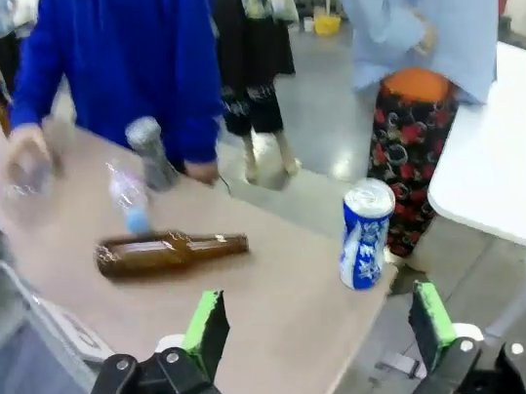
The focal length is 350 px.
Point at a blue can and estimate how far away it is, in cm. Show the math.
Pixel: (367, 234)
Opposite edges: (342, 232), (386, 235)
Size in pixels = √((386 − 342)² + (235 − 232)²) = 44 px
Real size ≈ 4.6 cm
Depth = focal length × real size ÷ size in pixels = 350 × 4.6 ÷ 44 = 36.6 cm
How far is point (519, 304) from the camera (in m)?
0.688
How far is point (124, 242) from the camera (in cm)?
38.9
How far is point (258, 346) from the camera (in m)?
0.348
